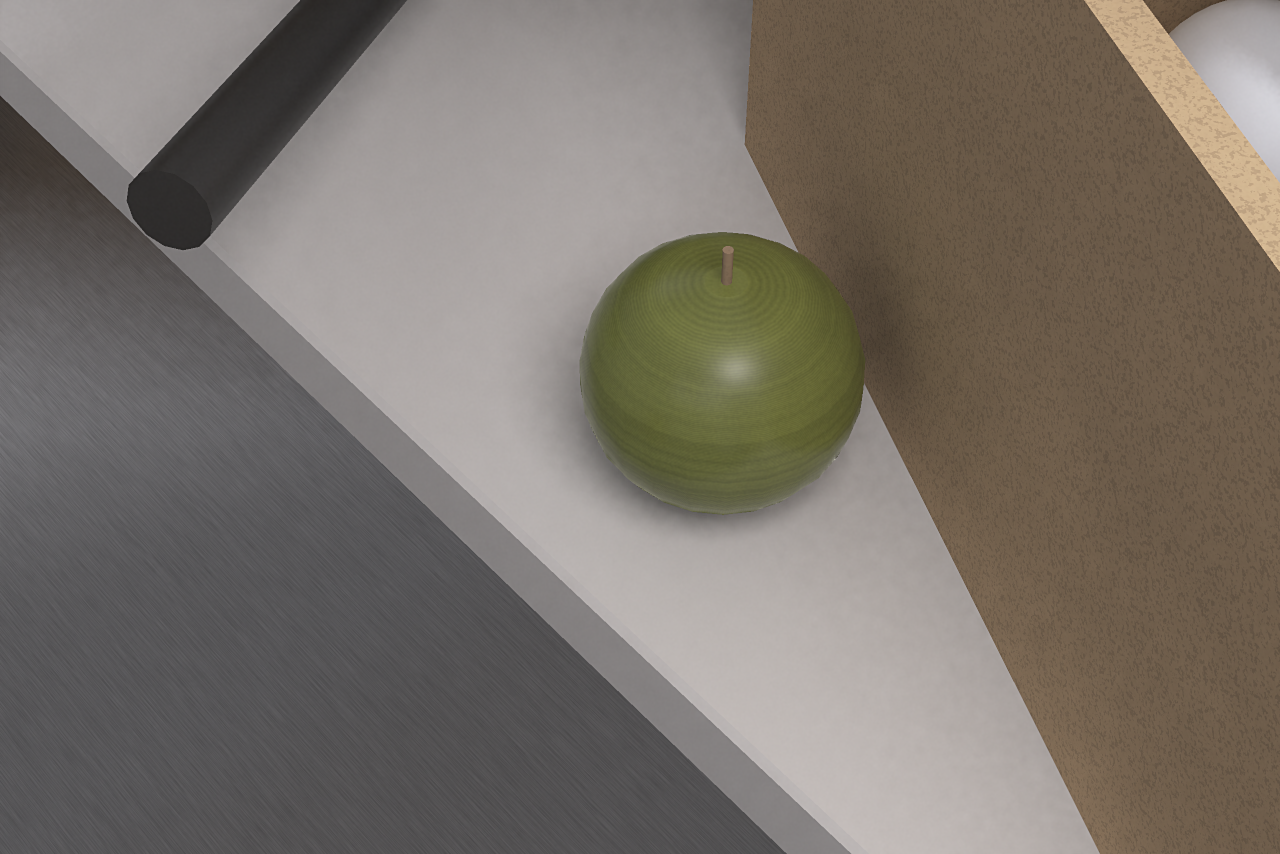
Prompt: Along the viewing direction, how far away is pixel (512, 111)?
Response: Pixel (512, 111) sits about 56.7 centimeters away.

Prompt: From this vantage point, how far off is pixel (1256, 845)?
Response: It's roughly 34.0 centimeters from the lens.

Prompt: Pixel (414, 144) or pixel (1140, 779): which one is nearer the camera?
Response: Pixel (1140, 779) is in front.

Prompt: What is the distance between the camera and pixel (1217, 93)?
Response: 48.3 centimeters, roughly.

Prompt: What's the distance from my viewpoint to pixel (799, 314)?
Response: The depth is 43.3 centimeters.

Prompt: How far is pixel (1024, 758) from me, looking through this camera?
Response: About 42.8 centimeters from the camera.

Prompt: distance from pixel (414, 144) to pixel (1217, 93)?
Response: approx 22.5 centimeters

